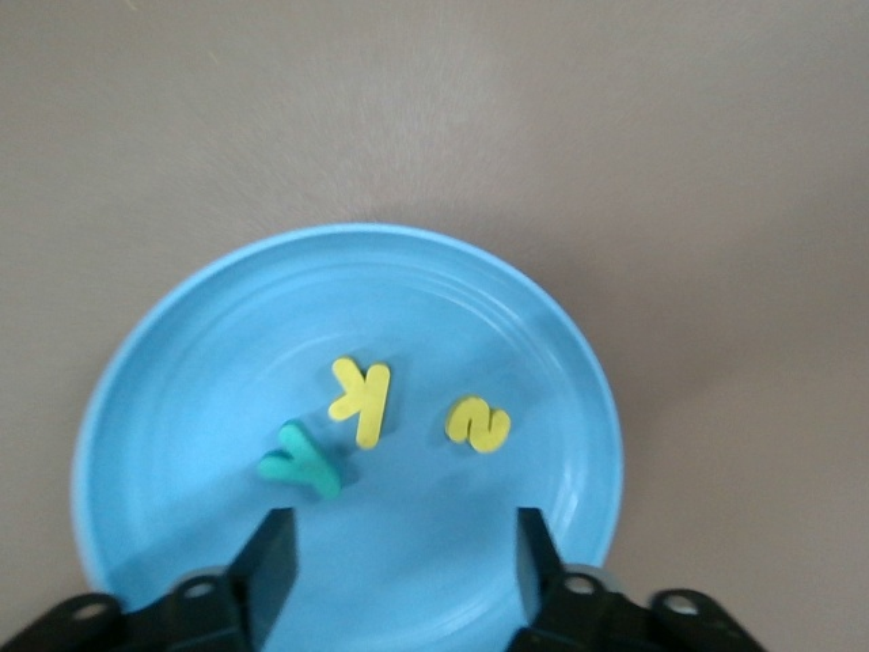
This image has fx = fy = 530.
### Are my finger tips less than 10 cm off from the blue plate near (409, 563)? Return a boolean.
True

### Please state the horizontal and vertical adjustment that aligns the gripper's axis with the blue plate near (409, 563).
Left 0.2 cm / down 3.9 cm

